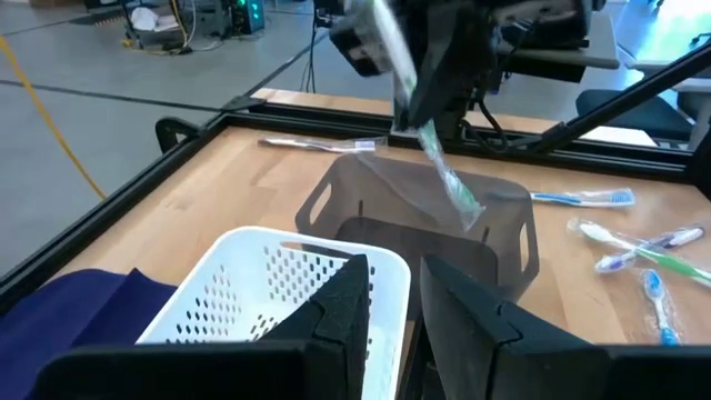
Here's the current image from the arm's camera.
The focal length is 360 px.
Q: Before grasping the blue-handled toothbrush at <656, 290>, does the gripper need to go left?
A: No.
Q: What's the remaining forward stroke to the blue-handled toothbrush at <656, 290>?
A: Depth-wise, along the approach, the blue-handled toothbrush at <656, 290> lies in front of the fingers by 19.8 centimetres.
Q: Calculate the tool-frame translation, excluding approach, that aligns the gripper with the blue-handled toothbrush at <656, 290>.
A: To center the blue-handled toothbrush at <656, 290> on the tool axis, the gripper moves 27.6 centimetres to the right and 14.1 centimetres down.
